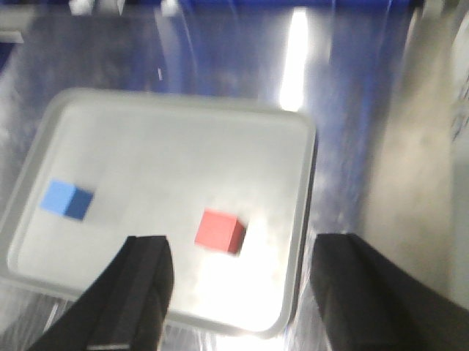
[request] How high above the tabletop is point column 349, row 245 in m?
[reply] 0.259 m
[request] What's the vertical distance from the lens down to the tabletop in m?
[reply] 0.372 m
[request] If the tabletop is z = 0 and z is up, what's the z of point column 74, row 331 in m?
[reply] 0.299 m
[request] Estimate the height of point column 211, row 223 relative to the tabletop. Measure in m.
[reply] 0.040 m
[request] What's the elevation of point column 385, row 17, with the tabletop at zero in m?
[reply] 0.000 m
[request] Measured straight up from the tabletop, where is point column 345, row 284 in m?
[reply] 0.270 m
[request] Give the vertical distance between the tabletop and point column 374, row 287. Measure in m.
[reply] 0.272 m
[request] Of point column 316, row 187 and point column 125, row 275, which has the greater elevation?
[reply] point column 125, row 275
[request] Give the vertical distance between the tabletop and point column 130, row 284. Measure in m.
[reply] 0.283 m
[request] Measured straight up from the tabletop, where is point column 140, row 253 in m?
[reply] 0.273 m
